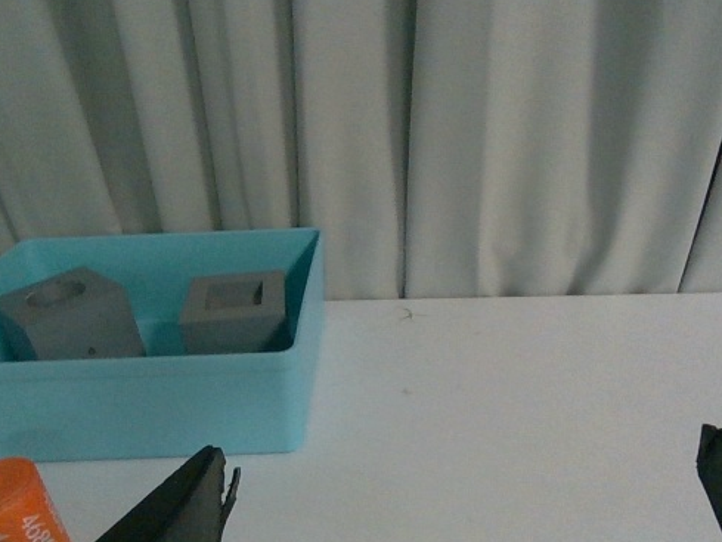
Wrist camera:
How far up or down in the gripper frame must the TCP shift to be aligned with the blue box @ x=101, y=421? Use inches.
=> You'd move 8.7in down.
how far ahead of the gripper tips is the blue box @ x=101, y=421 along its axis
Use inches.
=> That'd be 10.6in.
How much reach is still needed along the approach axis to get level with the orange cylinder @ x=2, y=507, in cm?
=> 15.6cm forward.
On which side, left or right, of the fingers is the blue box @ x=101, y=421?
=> Left, no doubt.
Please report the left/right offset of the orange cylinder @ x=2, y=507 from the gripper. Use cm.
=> Probably 23.0cm to the left.
